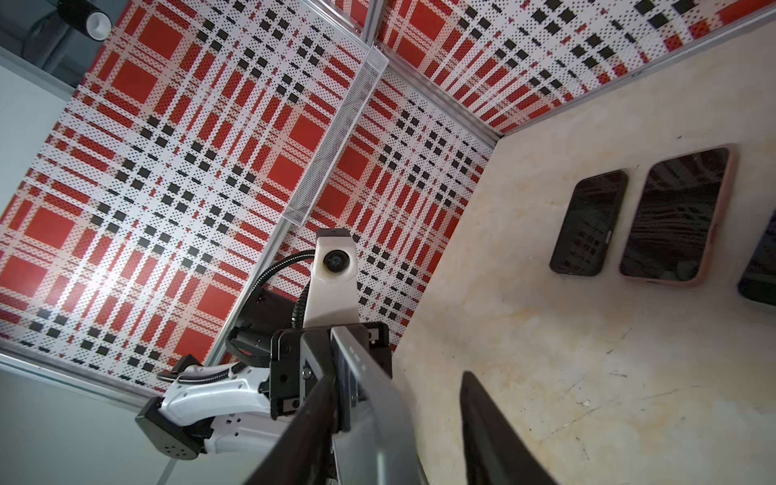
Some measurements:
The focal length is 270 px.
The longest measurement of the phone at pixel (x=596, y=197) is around 151 mm.
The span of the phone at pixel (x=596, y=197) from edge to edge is 68 mm.
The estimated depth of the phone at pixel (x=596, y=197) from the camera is 396 mm.
